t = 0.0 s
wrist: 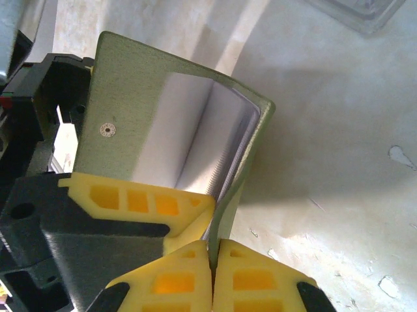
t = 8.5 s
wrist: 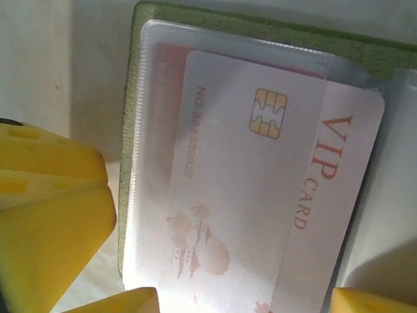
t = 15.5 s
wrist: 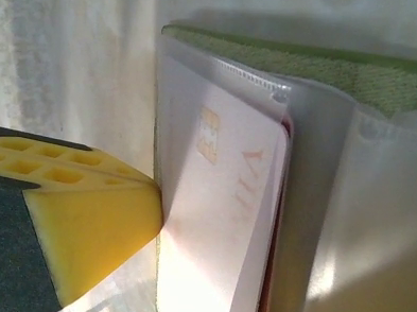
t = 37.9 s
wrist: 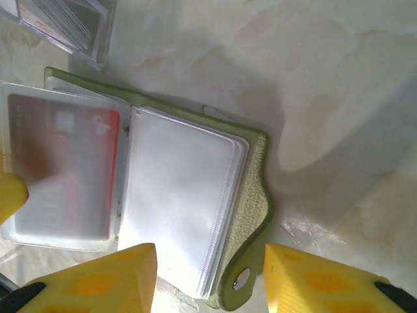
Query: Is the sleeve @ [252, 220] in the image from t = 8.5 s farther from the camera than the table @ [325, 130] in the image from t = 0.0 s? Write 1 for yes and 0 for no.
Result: 0
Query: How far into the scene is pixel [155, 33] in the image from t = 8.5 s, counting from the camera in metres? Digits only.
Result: 0.116
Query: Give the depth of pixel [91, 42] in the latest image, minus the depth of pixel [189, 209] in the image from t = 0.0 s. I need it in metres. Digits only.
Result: 0.044
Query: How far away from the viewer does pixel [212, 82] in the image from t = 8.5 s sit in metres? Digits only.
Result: 0.101
